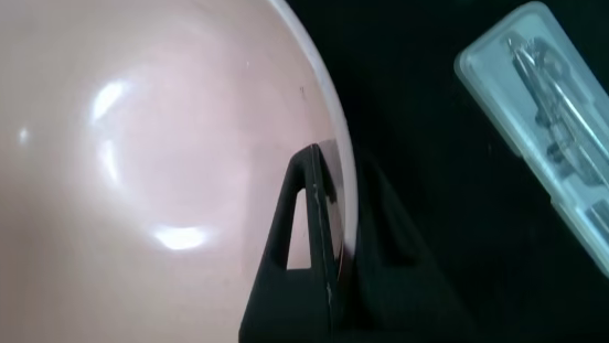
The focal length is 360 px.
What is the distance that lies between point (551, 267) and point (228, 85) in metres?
0.160

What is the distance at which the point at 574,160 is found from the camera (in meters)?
0.140

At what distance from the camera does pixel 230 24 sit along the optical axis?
124 millimetres

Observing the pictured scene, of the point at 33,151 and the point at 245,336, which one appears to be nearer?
the point at 245,336

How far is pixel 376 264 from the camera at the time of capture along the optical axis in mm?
79

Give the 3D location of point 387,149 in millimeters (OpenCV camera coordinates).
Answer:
(35, -9, 151)

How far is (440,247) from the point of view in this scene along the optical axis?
158 millimetres

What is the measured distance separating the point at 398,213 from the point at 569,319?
5.36 inches

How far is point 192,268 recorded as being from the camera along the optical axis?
0.161m

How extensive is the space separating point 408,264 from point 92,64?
142 millimetres

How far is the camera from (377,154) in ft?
0.498

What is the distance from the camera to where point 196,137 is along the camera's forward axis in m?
0.152

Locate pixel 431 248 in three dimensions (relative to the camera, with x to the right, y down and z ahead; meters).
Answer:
(0.057, 0.034, 0.159)

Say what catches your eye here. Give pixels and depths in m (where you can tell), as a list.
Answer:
- clear plastic case (573, 138)
- pink bowl (120, 171): 0.158 m

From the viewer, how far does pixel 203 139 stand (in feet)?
0.498

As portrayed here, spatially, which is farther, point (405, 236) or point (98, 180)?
point (98, 180)

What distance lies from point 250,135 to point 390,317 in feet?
0.314

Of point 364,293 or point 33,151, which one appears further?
point 33,151
